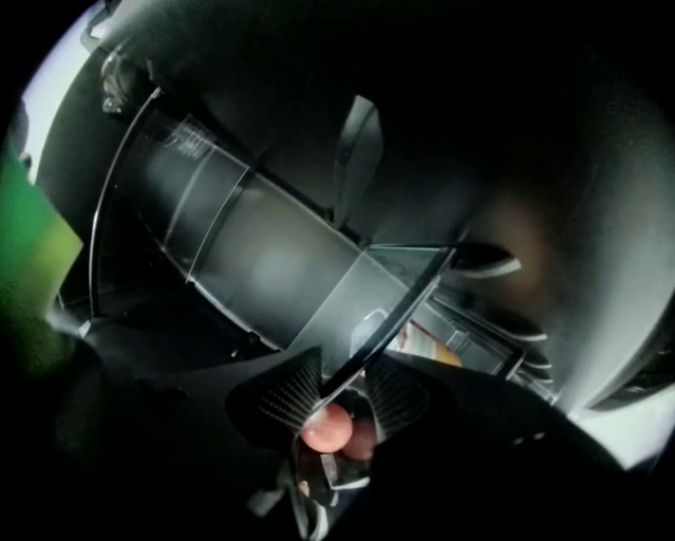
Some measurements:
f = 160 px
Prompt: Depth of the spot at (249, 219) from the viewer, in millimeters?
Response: 271 millimeters

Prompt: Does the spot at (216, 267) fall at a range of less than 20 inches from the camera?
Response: yes

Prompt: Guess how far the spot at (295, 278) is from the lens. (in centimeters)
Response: 28.9 centimeters

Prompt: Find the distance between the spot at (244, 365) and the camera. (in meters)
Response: 0.061 meters

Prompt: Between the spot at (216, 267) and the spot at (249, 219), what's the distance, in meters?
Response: 0.126 meters

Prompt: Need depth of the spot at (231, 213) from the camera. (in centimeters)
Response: 27.0 centimeters

